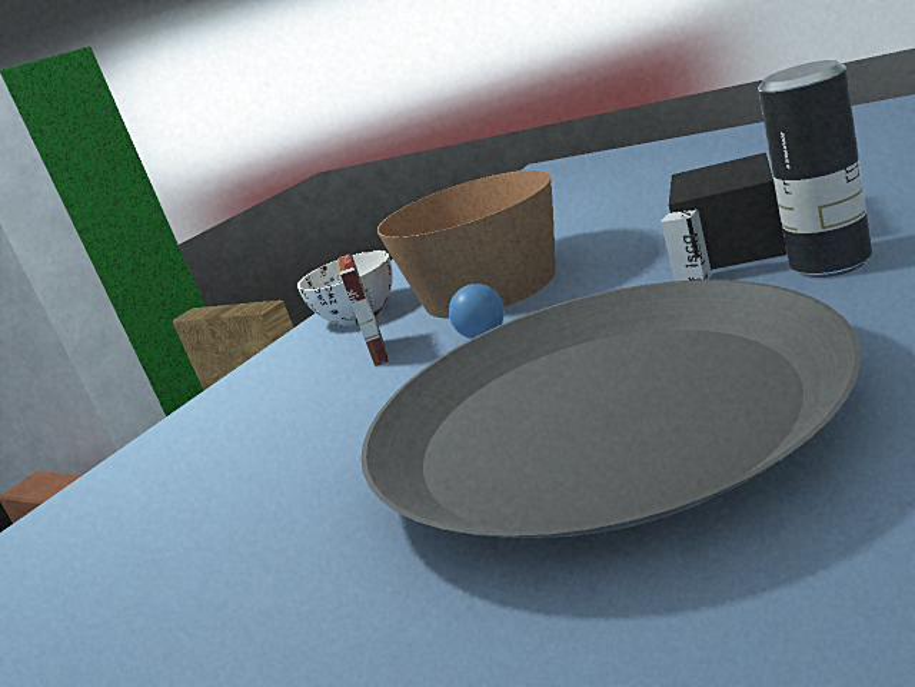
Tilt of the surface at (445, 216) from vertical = 12°
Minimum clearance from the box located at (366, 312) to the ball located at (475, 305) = 2 inches
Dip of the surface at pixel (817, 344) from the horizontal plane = 38°
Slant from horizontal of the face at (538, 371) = 0°
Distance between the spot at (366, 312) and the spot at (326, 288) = 4 inches
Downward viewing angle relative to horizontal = 21°
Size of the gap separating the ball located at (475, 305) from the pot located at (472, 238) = 1 inch
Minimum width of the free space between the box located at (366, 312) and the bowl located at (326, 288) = 2 inches
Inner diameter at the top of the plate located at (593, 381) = 11 inches
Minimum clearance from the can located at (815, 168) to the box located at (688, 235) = 2 inches
